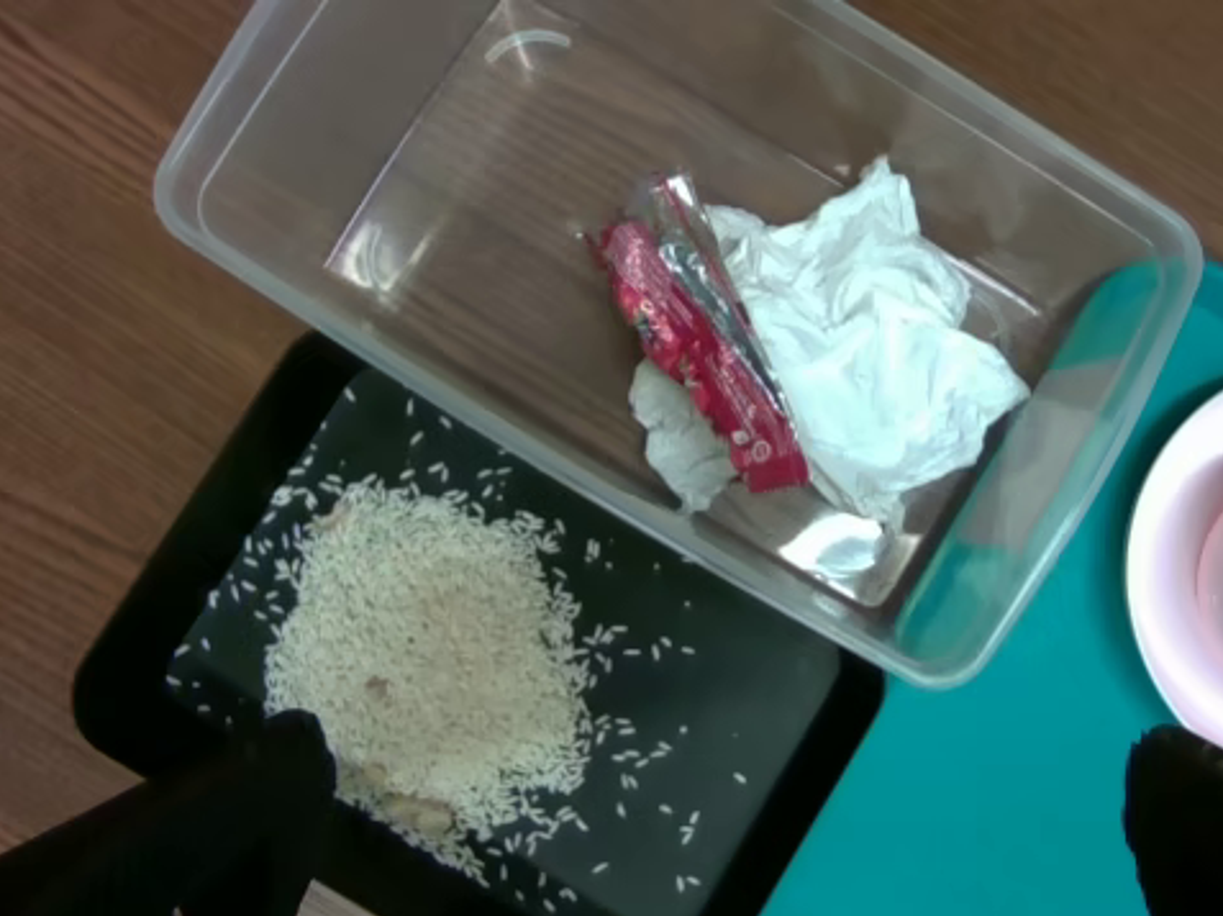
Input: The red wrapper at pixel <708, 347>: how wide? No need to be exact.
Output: About 4 centimeters across.
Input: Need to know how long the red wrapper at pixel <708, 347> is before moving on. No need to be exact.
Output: 12 centimeters or so.
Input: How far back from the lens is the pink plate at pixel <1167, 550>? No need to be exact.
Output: Estimated at 37 centimeters.
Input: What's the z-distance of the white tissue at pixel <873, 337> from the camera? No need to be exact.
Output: I'd say 34 centimeters.
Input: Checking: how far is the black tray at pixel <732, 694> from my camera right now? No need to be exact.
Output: Around 36 centimeters.
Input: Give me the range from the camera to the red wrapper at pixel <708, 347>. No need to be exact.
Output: 32 centimeters or so.
